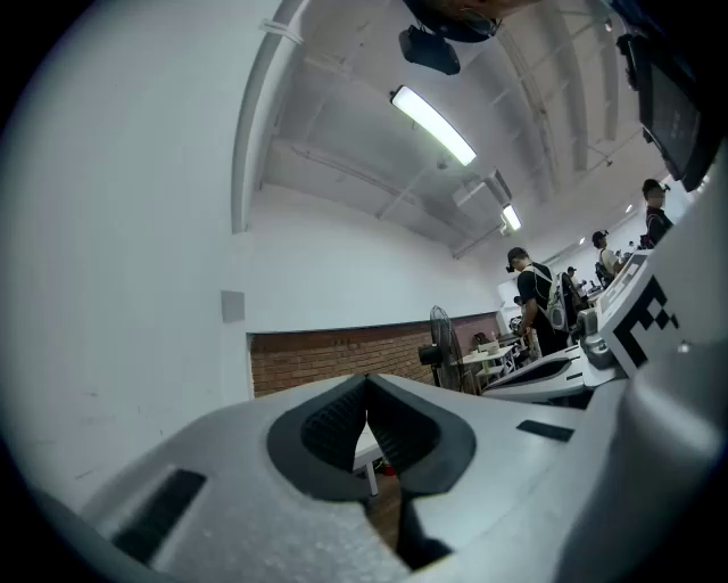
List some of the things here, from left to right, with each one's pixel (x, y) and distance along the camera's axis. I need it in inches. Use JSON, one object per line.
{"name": "white table", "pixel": [505, 353], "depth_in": 72.1}
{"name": "fluorescent ceiling light", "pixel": [509, 212], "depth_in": 100.5}

